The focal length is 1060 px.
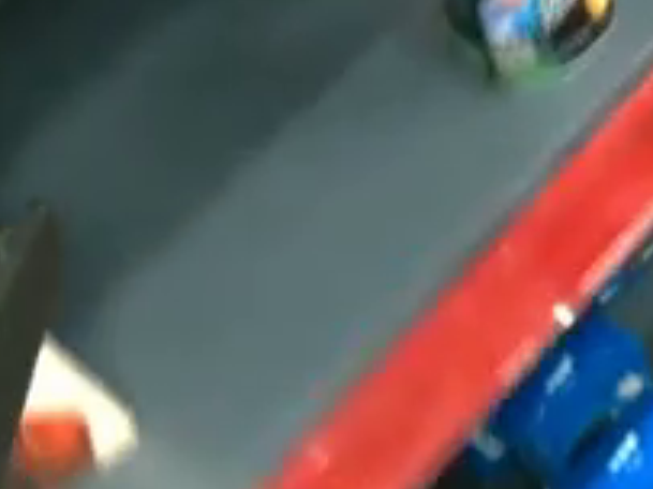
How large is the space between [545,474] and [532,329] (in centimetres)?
29.0

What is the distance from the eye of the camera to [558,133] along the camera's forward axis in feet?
1.279

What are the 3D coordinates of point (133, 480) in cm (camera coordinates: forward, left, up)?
(37.5, 6.8, -8.5)

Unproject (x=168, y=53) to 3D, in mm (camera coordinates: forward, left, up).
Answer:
(556, 80, 99)

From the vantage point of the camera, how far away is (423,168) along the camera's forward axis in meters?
0.412

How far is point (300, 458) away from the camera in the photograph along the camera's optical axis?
351 millimetres

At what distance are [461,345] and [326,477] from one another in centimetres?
6.6

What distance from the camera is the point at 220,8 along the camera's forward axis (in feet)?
1.842

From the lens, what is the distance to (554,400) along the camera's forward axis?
2.112ft

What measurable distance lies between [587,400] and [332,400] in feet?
1.078

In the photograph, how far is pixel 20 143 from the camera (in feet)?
1.862

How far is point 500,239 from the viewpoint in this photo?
14.80 inches

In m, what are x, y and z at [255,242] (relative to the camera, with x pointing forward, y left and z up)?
(0.429, 0.027, 0.000)

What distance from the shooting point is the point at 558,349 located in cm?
66.6

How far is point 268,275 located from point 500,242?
9.4cm

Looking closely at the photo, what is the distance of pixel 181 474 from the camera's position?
0.366 meters
